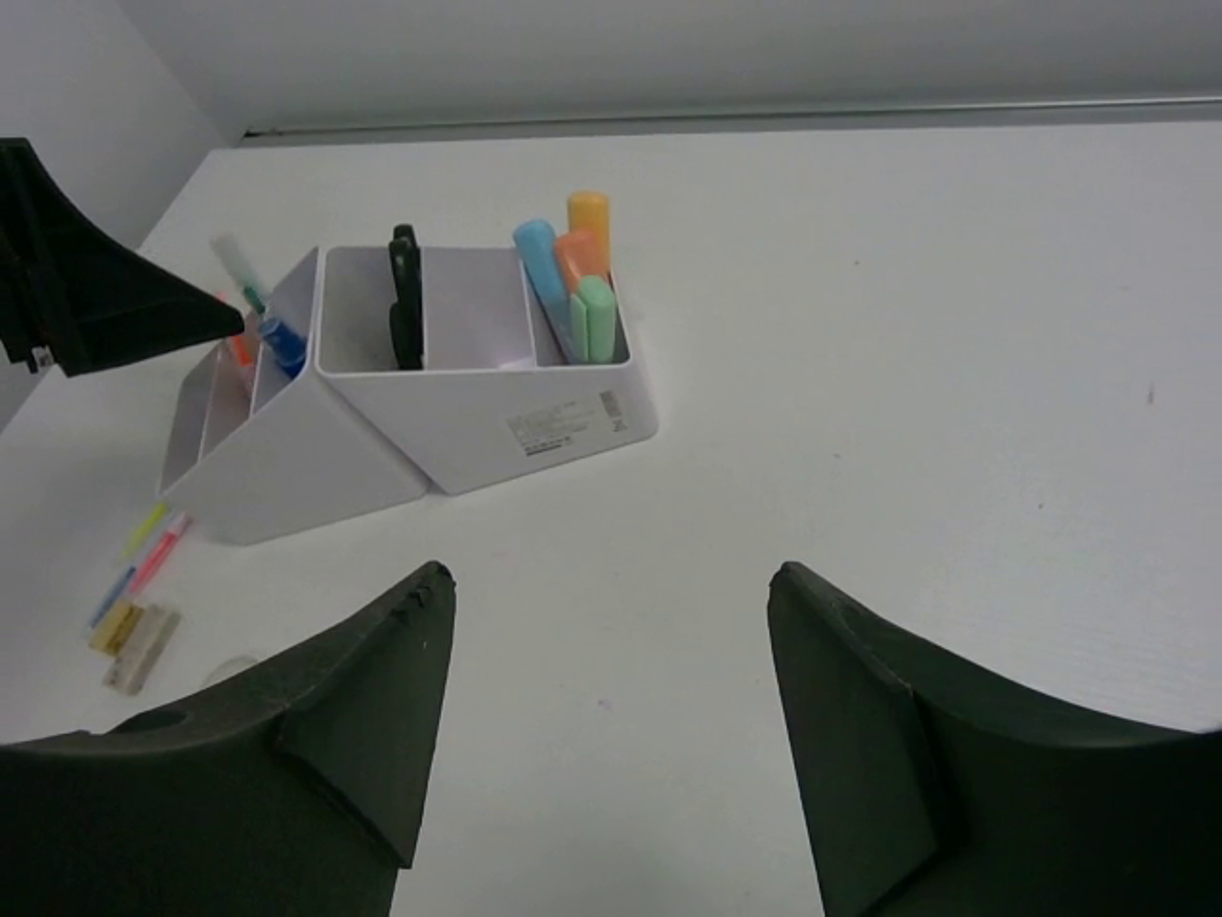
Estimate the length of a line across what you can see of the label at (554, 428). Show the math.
Actual span ≈ 6.2 cm
Endpoints: (516, 439), (621, 409)
Span in pixels = √((621 − 516)² + (439 − 409)²) = 109 px
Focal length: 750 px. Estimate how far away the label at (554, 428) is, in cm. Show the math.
Distance = focal length × actual span ÷ span in pixels = 750 × 6.2 ÷ 109 = 42.7 cm
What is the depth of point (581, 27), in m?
0.62
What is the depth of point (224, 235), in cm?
67.6
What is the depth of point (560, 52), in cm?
64.2
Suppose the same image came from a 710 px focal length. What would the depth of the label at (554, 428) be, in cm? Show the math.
Distance = focal length × actual span ÷ span in pixels = 710 × 6.2 ÷ 109 = 40.4 cm
